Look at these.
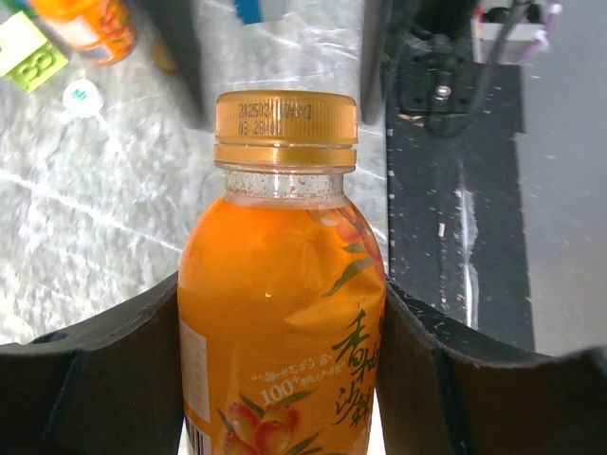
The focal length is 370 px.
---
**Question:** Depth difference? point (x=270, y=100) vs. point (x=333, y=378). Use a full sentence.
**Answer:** The camera's distance to point (x=270, y=100) is greater than its distance to point (x=333, y=378) by 42mm.

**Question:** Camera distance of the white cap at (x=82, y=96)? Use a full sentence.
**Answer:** The white cap at (x=82, y=96) appears at a camera distance of 330mm.

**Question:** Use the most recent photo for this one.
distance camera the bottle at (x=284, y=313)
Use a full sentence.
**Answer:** The distance from the camera to the bottle at (x=284, y=313) is 86mm.

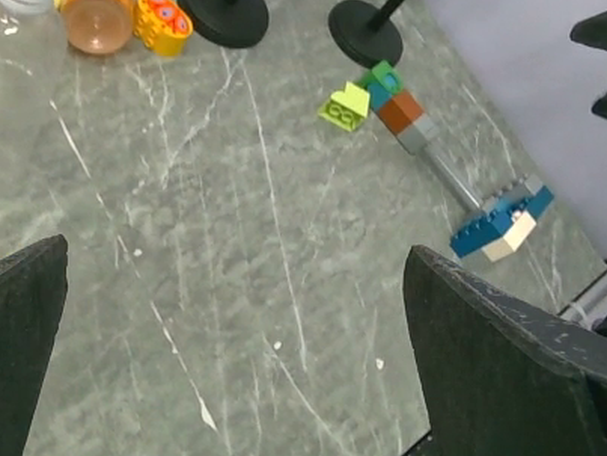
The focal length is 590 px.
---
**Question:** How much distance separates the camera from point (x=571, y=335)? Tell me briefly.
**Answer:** Point (x=571, y=335) is at a depth of 93mm.

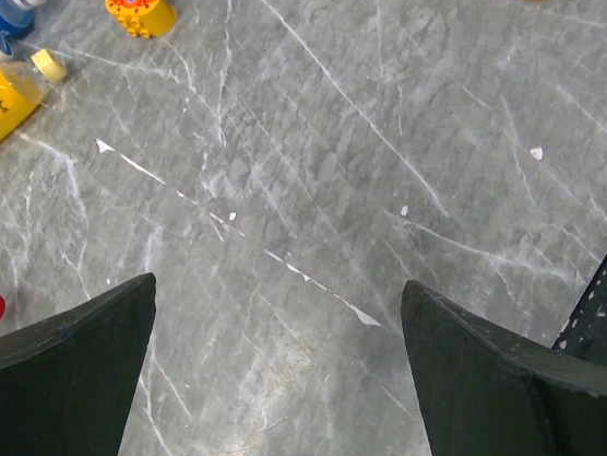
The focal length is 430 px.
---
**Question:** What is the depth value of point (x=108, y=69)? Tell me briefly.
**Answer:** Judging by eye, point (x=108, y=69) is 441mm from the camera.

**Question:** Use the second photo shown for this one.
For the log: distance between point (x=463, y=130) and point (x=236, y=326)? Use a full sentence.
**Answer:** The vector from point (x=463, y=130) to point (x=236, y=326) has a length of 447mm.

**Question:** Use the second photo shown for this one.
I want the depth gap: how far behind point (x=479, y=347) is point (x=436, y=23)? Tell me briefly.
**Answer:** The range offset of point (x=436, y=23) beyond point (x=479, y=347) is 771mm.

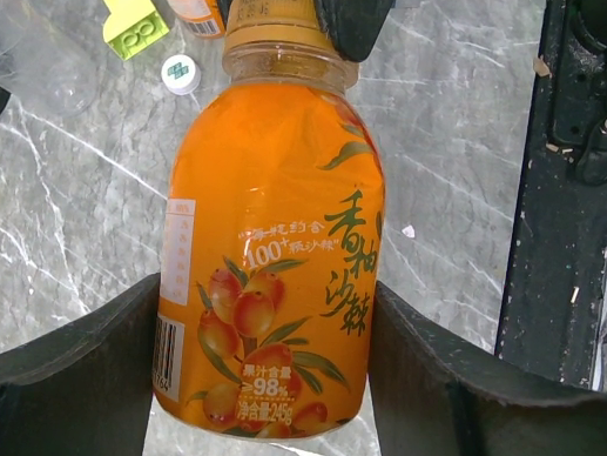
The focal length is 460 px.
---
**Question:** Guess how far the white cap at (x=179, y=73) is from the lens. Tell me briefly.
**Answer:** The depth of the white cap at (x=179, y=73) is 367mm.

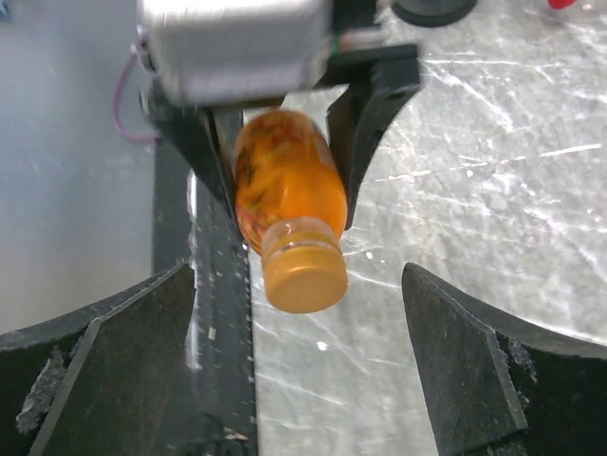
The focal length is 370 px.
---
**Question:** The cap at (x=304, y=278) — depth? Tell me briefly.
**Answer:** Measured from the camera, the cap at (x=304, y=278) is 164mm away.

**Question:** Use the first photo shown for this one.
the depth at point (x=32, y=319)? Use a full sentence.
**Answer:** Relative to the camera, point (x=32, y=319) sits at a depth of 311mm.

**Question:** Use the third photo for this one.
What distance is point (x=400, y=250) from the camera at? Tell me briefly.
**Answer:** The range from the camera to point (x=400, y=250) is 326mm.

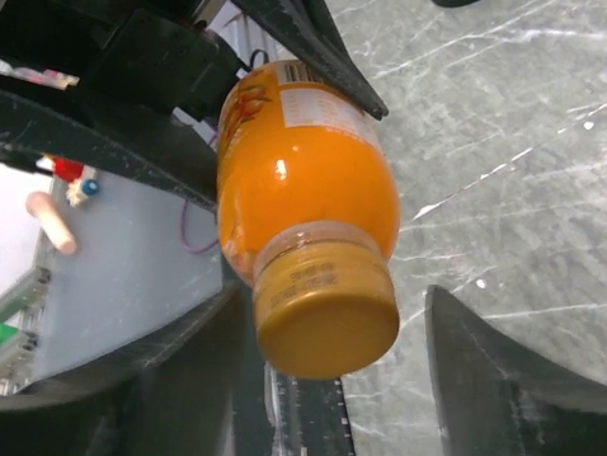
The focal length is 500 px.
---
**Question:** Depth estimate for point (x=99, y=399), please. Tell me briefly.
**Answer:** The z-distance from the camera to point (x=99, y=399) is 73mm.

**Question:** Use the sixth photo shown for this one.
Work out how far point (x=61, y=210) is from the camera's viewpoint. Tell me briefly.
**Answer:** From the lens, point (x=61, y=210) is about 960mm away.

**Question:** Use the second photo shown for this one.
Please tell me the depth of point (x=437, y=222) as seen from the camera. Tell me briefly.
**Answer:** Looking through the camera, point (x=437, y=222) is about 685mm away.

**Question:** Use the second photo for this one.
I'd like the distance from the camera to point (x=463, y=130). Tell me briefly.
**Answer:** The z-distance from the camera to point (x=463, y=130) is 790mm.

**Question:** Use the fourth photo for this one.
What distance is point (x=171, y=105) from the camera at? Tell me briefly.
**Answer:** The range from the camera to point (x=171, y=105) is 376mm.

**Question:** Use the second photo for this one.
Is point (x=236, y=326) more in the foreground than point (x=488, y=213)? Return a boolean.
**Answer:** true

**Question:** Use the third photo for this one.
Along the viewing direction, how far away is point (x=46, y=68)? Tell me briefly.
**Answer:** Point (x=46, y=68) appears at a camera distance of 418mm.

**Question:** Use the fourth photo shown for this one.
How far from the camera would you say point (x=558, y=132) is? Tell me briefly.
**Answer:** Point (x=558, y=132) is at a depth of 336mm.

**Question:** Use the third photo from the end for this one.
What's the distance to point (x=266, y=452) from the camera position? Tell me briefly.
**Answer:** Point (x=266, y=452) is at a depth of 330mm.

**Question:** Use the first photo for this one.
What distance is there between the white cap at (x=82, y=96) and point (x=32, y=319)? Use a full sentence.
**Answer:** Taking depth into account, the white cap at (x=82, y=96) and point (x=32, y=319) are 198mm apart.

